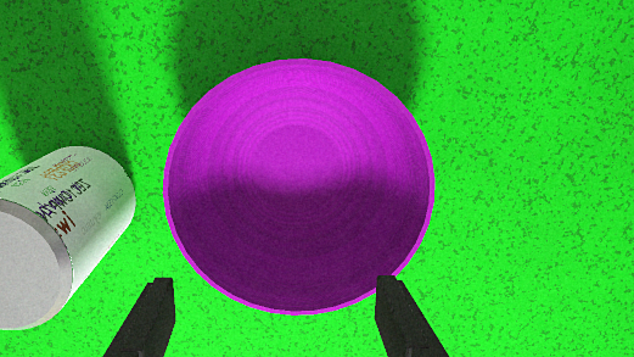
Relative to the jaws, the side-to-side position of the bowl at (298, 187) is 1.7 cm right.
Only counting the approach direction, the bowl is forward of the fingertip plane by 17.0 cm.
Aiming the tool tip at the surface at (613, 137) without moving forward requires 23.1 cm right and 1.8 cm up.
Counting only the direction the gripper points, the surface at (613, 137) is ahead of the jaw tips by 16.7 cm.
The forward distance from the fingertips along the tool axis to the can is 6.7 cm.
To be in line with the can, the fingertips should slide 11.8 cm left.
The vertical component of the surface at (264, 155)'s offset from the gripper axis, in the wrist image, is 0.6 cm up.
